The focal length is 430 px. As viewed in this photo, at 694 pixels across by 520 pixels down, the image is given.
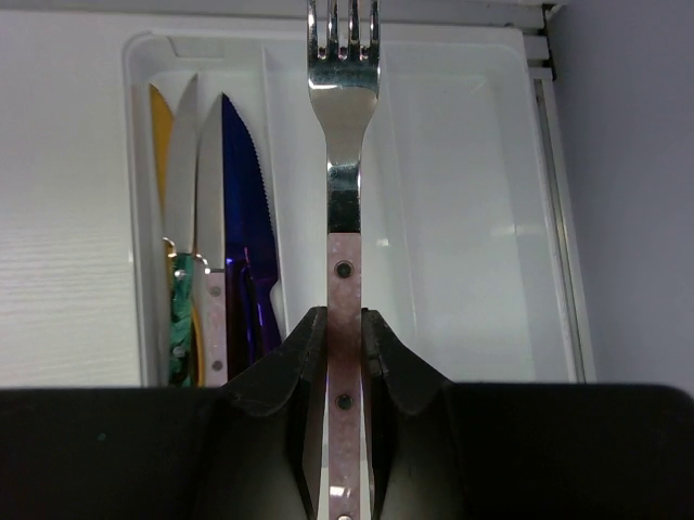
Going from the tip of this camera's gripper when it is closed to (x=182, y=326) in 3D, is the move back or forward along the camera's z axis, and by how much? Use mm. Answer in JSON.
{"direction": "forward", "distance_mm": 111}

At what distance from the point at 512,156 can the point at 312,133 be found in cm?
15.5

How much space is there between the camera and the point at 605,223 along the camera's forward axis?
1.123 feet

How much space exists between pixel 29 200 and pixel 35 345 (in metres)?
0.089

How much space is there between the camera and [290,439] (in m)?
0.061

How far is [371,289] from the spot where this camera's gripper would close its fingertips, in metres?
0.149

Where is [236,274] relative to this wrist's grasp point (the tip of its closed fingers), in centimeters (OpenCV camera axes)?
(-6.8, -1.0, 12.6)

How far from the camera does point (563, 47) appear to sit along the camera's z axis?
373 mm

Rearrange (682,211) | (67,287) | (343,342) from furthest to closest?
(682,211)
(67,287)
(343,342)

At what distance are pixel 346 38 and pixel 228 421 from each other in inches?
5.25

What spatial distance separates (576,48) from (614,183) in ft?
0.407

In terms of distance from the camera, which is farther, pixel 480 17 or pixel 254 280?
pixel 480 17

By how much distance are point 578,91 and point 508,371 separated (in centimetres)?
24.4

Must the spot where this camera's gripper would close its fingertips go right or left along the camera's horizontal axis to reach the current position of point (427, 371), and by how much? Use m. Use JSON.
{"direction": "right", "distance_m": 0.018}

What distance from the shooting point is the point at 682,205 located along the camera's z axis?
0.284 meters

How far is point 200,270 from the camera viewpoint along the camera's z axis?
0.271 meters

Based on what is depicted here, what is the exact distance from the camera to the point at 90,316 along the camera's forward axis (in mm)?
264

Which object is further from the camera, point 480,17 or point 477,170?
point 480,17

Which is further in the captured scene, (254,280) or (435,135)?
(435,135)

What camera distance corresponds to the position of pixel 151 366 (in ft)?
0.833

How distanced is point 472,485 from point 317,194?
27.2 cm

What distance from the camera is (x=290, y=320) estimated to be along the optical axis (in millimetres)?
280

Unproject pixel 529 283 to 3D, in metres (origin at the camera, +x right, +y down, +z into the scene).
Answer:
(0.139, 0.019, 0.318)

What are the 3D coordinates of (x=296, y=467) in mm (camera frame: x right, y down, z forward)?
(-8, 34, 69)

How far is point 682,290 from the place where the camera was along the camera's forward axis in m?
0.287

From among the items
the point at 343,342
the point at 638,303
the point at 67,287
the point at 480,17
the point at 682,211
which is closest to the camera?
the point at 343,342

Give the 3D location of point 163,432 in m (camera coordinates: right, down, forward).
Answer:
(-0.013, 0.013, 0.031)
